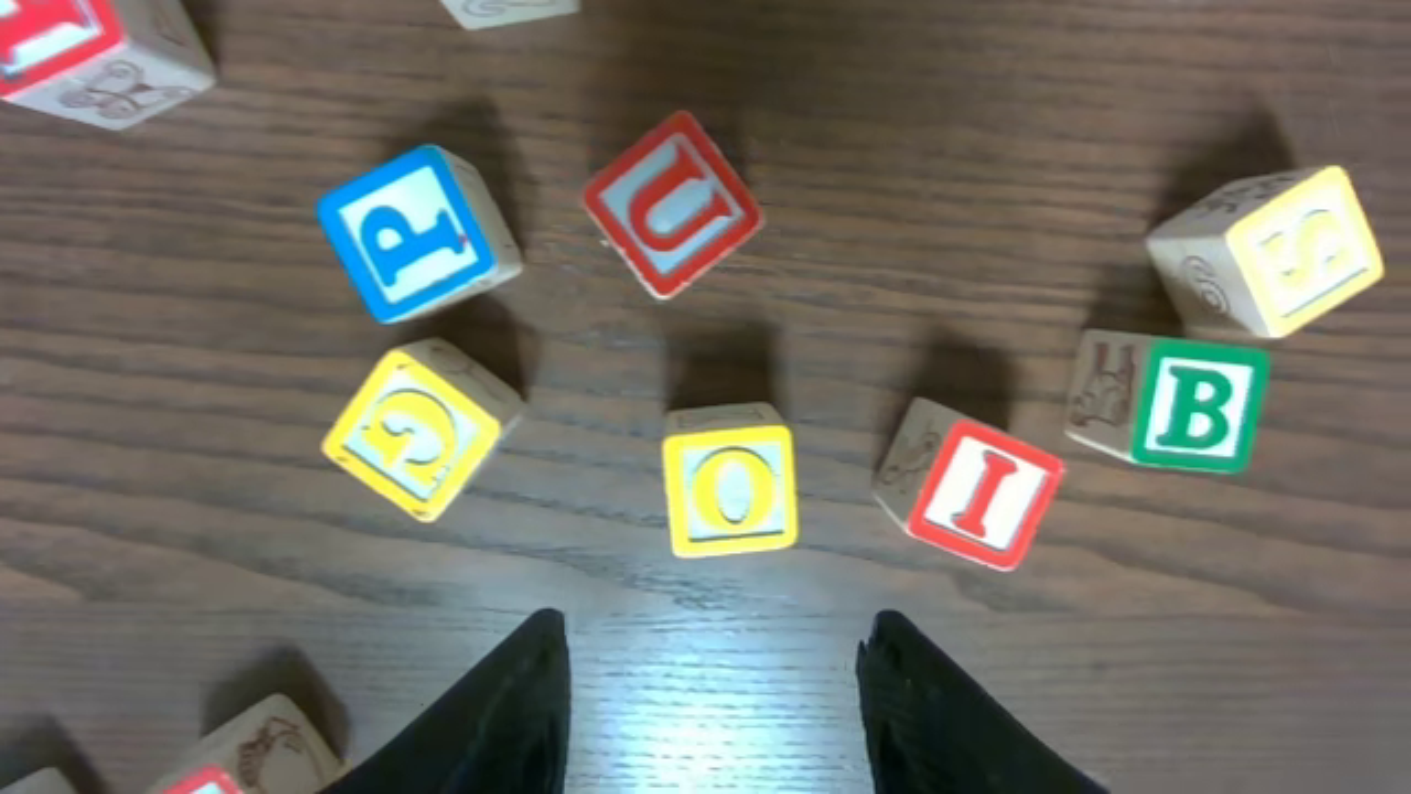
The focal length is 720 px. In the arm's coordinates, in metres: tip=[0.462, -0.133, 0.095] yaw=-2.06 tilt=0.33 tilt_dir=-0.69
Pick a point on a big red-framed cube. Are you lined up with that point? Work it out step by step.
Big red-framed cube: at (669, 199)
Where the gripper would land: (685, 501)
Gap right in the image: about -0.004 m
Gap up in the image: about 0.067 m
Image right, in the arm's axes = (cos(yaw), sin(yaw)) = (cos(-2.06), sin(-2.06)) = (-0.470, -0.883)
Image up, in the arm's axes = (-sin(yaw), cos(yaw)) = (0.883, -0.470)
Move = gap right * image right + gap up * image up = -0.004 * (-0.470, -0.883) + 0.067 * (0.883, -0.470) = (0.061, -0.028) m
Goal = tip + move = (0.462, -0.133) + (0.061, -0.028) = (0.523, -0.161) m
Distance to move = sqrt(0.061^2 + (-0.028)^2) = 0.067 m
Lined up (within 0.02 m)? 0.067 >= 0.02, so no
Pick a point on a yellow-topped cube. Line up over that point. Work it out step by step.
Yellow-topped cube: at (728, 451)
Where the gripper would land: (685, 501)
Gap right in the image: about 0.010 m
Gap up in the image: about 0.012 m
Image right, in the arm's axes = (cos(yaw), sin(yaw)) = (cos(-2.06), sin(-2.06)) = (-0.470, -0.883)
Image up, in the arm's axes = (-sin(yaw), cos(yaw)) = (0.883, -0.470)
Move = gap right * image right + gap up * image up = 0.010 * (-0.470, -0.883) + 0.012 * (0.883, -0.470) = (0.006, -0.014) m
Goal = tip + move = (0.462, -0.133) + (0.006, -0.014) = (0.468, -0.147) m
Distance to move = sqrt(0.006^2 + (-0.014)^2) = 0.015 m
Lined up before moving (within 0.02 m)? 0.015 < 0.02, so yes
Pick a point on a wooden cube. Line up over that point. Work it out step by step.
Wooden cube: at (1266, 254)
Where the gripper would land: (685, 501)
Gap right in the image: about 0.131 m
Gap up in the image: about 0.057 m
Image right, in the arm's axes = (cos(yaw), sin(yaw)) = (cos(-2.06), sin(-2.06)) = (-0.470, -0.883)
Image up, in the arm's axes = (-sin(yaw), cos(yaw)) = (0.883, -0.470)
Move = gap right * image right + gap up * image up = 0.131 * (-0.470, -0.883) + 0.057 * (0.883, -0.470) = (-0.011, -0.142) m
Goal = tip + move = (0.462, -0.133) + (-0.011, -0.142) = (0.451, -0.275) m
Distance to move = sqrt((-0.011)^2 + (-0.142)^2) = 0.142 m
Lined up before moving (within 0.02 m)? 0.142 >= 0.02, so no
